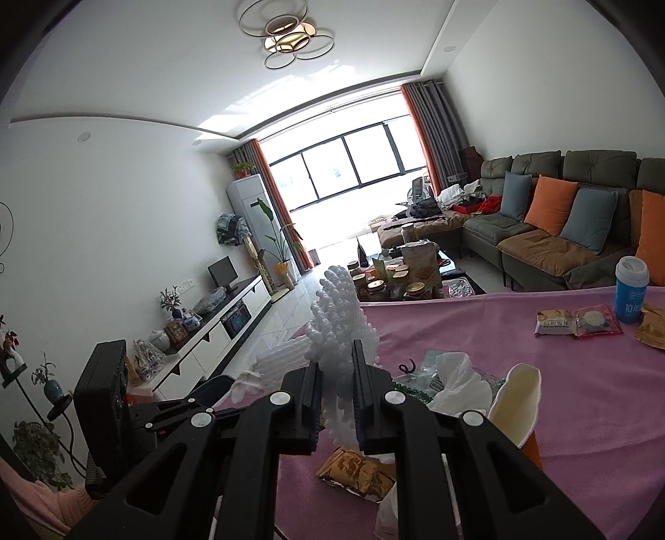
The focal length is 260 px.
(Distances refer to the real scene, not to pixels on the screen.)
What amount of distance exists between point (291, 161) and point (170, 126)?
2.71m

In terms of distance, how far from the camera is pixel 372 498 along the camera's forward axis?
0.473ft

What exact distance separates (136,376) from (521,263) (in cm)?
243.6

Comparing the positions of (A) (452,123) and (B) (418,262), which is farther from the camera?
(A) (452,123)

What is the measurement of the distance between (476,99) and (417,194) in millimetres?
1517

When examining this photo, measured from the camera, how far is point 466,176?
2.70 meters

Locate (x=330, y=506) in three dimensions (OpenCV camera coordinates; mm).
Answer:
(-4, 179, 153)

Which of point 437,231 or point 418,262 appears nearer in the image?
point 418,262

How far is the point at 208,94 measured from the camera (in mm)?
1572

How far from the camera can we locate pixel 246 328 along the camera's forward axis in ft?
7.56

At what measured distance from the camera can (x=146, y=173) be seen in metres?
1.78

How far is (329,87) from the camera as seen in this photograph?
7.789 ft

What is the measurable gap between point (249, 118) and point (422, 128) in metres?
2.21

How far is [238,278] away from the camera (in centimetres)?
292.4

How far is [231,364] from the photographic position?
6.337 ft

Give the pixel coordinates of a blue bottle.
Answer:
(629,291)

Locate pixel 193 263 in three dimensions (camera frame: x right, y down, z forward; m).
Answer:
(-1.417, -0.251, 2.283)

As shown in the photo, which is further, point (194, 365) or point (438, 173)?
point (438, 173)
